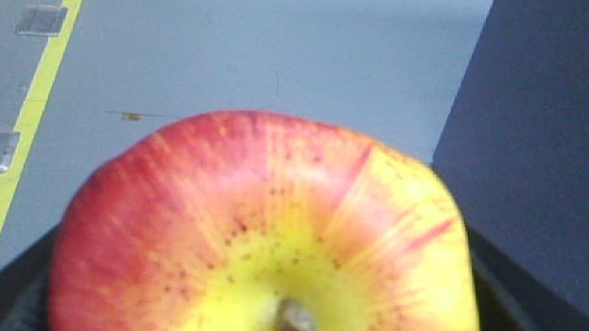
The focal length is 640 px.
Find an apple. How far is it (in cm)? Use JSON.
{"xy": [261, 270], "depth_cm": 8.8}
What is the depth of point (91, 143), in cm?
151.7
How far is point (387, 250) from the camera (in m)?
0.09
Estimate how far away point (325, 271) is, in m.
0.09
